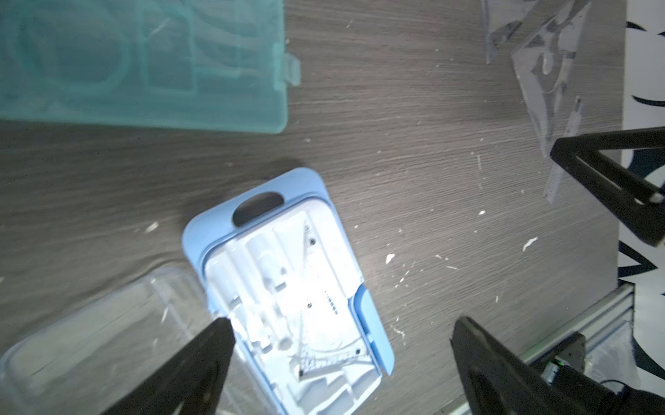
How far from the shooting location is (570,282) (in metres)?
0.383

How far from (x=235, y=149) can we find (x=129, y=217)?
0.254ft

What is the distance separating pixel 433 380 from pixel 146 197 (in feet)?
1.083

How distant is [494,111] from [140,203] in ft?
1.172

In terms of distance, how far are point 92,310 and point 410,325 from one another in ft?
0.857

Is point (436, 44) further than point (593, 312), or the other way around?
point (593, 312)

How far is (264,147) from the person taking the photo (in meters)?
0.179

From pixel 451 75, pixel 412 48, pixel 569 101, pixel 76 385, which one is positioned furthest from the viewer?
pixel 569 101

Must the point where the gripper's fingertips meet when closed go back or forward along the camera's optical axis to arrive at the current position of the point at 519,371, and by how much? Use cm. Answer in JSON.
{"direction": "back", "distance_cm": 2.7}

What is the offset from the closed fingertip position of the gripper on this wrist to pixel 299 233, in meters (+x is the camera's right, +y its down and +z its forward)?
(-0.027, -0.028, 0.077)

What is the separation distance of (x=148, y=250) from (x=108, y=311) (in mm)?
41

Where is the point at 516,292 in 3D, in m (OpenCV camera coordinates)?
(0.253, 0.119, 0.324)

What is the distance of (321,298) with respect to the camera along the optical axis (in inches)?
7.28

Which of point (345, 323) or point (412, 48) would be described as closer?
point (345, 323)

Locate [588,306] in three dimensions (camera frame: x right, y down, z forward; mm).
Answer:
(453, 176, 416)

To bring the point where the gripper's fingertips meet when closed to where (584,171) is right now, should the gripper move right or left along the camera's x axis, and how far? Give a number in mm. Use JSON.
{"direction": "right", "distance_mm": 171}

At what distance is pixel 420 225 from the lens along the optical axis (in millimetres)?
246

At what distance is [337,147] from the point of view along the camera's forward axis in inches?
7.95

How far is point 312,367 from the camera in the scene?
0.617ft

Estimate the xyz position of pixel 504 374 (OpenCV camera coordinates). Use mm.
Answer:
(51, 49, 70)

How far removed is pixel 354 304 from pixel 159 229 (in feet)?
0.509

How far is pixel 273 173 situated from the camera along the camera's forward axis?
0.599 feet

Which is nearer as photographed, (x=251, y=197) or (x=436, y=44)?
(x=251, y=197)

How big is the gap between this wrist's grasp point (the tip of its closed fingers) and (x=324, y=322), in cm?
10.2

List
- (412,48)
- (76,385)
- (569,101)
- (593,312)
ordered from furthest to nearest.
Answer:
(593,312) → (569,101) → (412,48) → (76,385)

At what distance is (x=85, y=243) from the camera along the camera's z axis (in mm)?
141

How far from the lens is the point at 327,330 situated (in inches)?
7.49
